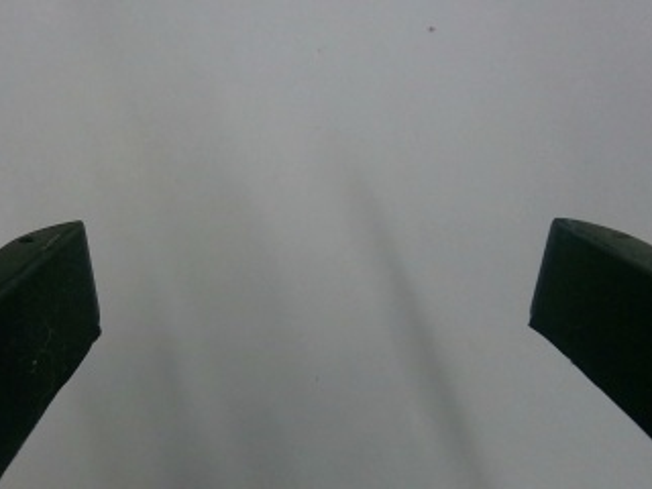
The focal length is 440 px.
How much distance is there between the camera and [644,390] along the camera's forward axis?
2.90 inches

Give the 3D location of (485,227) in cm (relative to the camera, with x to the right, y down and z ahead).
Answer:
(6.3, -0.7, 18.3)

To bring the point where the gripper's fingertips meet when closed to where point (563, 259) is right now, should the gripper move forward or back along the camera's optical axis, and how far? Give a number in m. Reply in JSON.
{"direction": "back", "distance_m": 0.025}

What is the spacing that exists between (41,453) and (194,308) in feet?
0.301

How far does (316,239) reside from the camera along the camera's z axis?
0.184 meters

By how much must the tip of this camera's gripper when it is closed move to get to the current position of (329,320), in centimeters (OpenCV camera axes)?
(0.3, 2.5, 6.8)

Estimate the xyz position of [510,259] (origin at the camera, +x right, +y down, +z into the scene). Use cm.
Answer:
(7.2, 0.6, 18.1)

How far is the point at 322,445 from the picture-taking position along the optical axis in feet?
0.580

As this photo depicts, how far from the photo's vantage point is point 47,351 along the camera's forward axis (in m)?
0.068

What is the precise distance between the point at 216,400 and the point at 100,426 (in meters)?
0.052

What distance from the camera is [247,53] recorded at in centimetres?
19.2

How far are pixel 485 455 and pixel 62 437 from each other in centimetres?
17.4

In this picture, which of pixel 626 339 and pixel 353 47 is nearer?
pixel 626 339

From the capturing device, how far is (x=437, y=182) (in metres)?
0.185

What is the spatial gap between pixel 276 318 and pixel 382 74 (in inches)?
4.41

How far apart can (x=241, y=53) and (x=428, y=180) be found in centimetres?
9.8

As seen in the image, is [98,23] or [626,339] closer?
[626,339]

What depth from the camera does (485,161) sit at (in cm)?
18.5

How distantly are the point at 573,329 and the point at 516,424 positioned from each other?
4.26 inches

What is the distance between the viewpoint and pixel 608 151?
18.5 cm

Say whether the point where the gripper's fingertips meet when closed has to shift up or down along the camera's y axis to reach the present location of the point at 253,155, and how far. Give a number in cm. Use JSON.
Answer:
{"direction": "up", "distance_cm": 4.4}

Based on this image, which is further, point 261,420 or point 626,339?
point 261,420

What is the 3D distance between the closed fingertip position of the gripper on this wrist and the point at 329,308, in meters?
0.072

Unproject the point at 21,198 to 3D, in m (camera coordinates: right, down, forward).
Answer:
(-0.139, -0.021, 0.189)

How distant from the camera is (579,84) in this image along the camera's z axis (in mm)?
188
